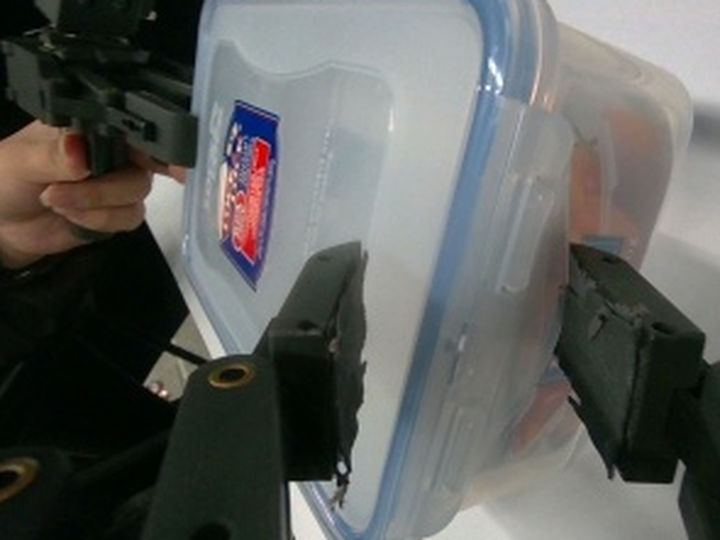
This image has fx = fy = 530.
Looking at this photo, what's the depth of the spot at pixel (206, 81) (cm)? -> 23.8 centimetres
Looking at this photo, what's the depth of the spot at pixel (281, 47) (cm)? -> 17.1 centimetres
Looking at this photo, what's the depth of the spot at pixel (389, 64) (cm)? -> 10.2 centimetres
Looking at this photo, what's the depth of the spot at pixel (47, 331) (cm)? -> 40.4 centimetres
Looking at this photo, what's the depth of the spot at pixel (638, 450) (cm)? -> 7.0 centimetres
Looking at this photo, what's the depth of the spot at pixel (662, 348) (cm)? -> 6.5 centimetres
